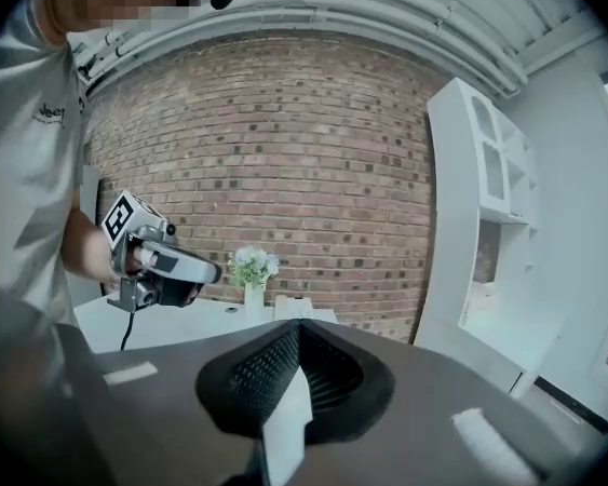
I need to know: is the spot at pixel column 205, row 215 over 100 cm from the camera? No.
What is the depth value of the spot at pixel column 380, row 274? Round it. ~80 cm.
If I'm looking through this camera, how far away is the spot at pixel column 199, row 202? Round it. ~72 cm.
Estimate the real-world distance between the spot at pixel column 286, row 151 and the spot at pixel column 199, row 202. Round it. ~50 cm.
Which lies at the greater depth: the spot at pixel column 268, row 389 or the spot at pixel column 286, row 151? The spot at pixel column 286, row 151.
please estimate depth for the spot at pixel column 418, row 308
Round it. ~84 cm.
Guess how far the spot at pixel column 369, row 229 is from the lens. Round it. ~77 cm.
